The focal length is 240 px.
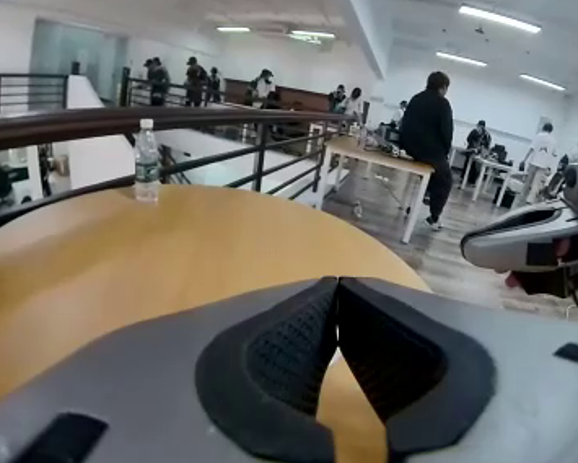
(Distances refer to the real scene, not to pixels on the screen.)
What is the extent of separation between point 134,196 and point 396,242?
2195 millimetres

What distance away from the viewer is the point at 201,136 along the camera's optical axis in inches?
170.73

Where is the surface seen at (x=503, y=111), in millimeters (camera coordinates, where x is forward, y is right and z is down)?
(3888, 4999, -2494)

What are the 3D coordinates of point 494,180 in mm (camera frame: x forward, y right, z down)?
(4024, 4284, -826)

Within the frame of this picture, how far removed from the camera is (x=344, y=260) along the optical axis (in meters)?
0.615

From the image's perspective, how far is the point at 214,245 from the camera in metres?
0.592

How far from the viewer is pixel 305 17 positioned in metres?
4.205

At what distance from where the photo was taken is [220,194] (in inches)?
32.18

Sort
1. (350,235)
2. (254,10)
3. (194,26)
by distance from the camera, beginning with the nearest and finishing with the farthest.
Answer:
(350,235)
(254,10)
(194,26)

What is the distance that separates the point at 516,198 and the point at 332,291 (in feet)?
17.937

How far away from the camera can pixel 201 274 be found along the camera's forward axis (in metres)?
0.505

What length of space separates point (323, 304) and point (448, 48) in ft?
21.101

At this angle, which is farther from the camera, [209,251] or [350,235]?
[350,235]

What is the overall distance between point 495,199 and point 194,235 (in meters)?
5.174

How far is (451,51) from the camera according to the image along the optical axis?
12.151ft

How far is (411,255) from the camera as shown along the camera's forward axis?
212.9 cm

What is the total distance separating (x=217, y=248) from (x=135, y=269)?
17.9 cm

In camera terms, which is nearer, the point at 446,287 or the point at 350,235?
the point at 350,235

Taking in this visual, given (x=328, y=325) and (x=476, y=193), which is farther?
(x=476, y=193)

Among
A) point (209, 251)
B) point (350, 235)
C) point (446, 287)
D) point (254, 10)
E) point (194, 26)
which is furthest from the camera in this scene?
point (194, 26)

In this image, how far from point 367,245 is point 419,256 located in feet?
5.731

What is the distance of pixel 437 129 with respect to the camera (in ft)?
6.042

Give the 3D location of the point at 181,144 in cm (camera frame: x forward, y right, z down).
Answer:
(446.2, -212.7, -156.7)
